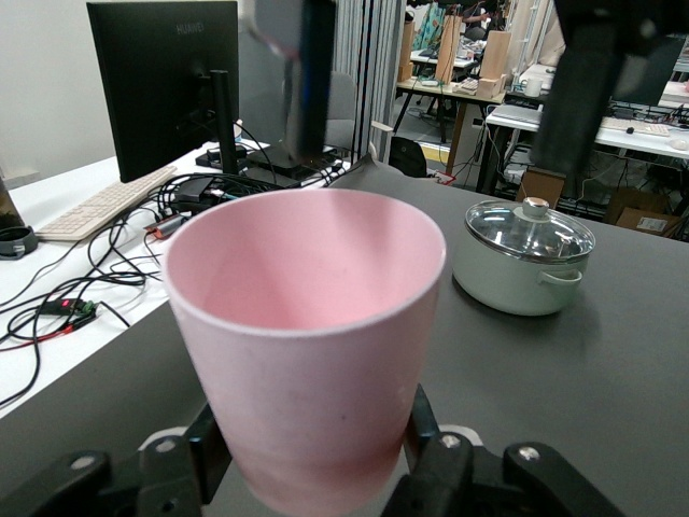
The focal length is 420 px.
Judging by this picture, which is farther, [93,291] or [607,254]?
[607,254]

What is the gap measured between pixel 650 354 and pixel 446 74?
7.656 ft

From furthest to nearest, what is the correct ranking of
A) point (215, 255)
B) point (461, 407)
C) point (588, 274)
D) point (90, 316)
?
point (588, 274)
point (90, 316)
point (461, 407)
point (215, 255)

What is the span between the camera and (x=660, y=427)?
1.975 feet

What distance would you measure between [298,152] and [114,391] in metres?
0.60

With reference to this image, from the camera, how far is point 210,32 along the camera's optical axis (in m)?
0.96

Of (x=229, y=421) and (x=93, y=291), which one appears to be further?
(x=93, y=291)

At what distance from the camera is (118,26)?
72.9cm

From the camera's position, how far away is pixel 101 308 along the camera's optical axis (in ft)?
2.44

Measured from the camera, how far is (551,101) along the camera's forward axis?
185 millimetres

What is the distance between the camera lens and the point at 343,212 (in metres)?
0.14

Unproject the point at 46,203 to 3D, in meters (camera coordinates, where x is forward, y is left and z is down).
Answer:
(1.064, 0.775, -0.155)

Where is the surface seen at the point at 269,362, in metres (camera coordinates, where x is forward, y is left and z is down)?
(0.082, 0.015, 0.020)

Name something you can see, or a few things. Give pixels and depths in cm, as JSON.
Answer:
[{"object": "pot", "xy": [521, 260], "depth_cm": 71.1}]

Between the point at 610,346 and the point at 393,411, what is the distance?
792 millimetres

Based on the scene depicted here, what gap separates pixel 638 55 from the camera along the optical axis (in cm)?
16.8

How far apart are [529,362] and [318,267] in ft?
2.14

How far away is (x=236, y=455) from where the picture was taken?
0.389ft
